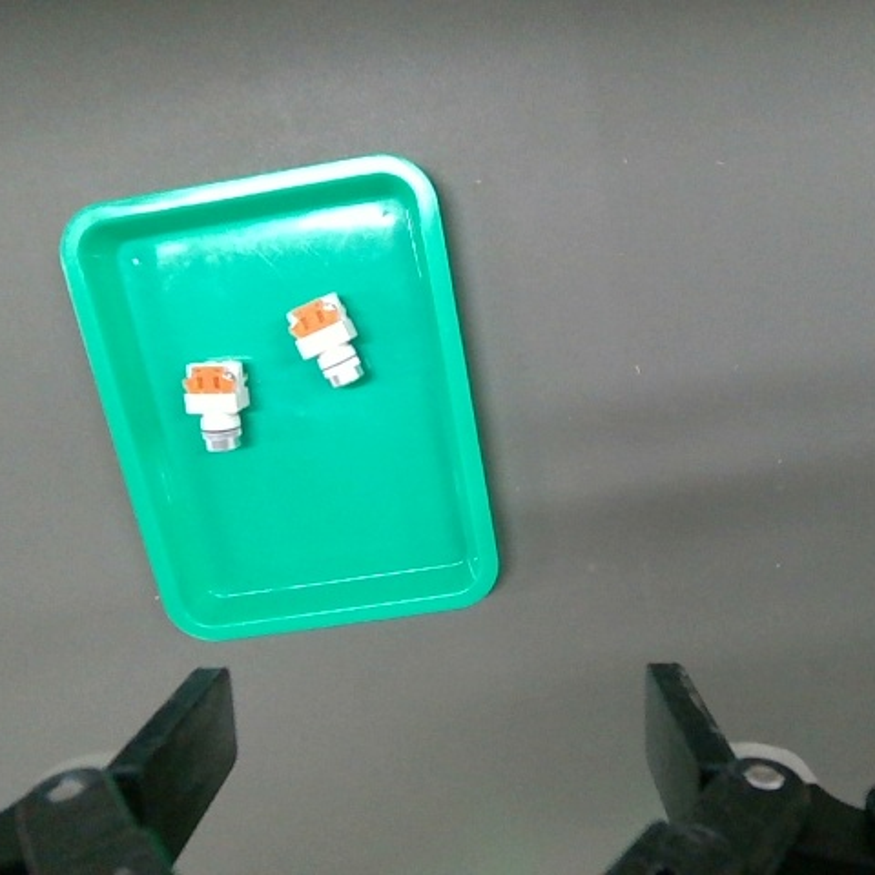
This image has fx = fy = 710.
[request] The green tray — how wide is it in reality?
[reply] The span of the green tray from edge to edge is 10.3 inches.
[request] Give me the depth of the green tray.
[reply] Measured from the camera, the green tray is 21.9 inches away.
